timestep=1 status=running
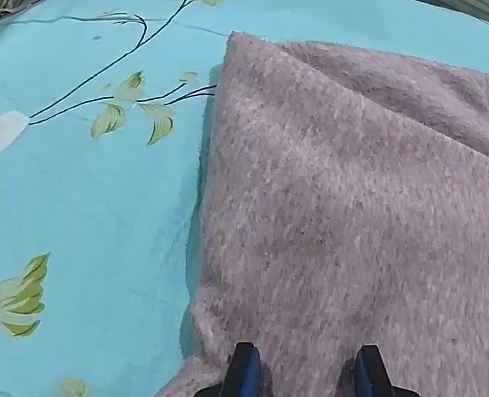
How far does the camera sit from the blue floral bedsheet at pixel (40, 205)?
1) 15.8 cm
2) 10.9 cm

1

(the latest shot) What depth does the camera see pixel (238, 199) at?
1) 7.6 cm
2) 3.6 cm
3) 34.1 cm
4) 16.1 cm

4

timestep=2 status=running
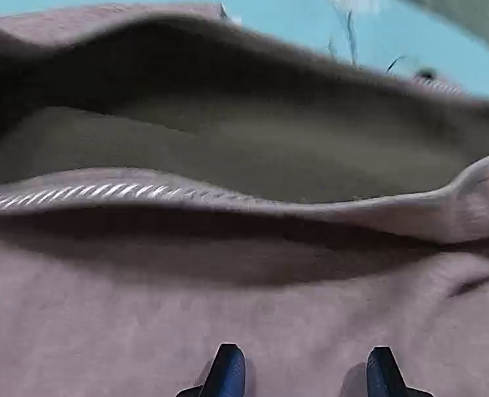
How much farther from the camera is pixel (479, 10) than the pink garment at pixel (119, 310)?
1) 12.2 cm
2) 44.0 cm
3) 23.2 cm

3

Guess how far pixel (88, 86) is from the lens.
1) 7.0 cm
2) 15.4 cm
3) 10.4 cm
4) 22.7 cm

2

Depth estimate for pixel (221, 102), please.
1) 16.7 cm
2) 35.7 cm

1

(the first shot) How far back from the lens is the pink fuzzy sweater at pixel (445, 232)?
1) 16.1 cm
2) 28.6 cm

1

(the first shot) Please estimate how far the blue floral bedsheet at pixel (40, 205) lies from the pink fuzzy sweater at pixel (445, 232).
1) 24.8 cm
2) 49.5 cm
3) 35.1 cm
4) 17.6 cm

4

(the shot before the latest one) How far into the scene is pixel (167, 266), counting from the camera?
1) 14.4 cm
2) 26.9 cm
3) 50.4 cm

1

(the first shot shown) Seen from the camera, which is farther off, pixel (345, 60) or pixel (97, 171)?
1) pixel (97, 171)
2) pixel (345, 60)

2

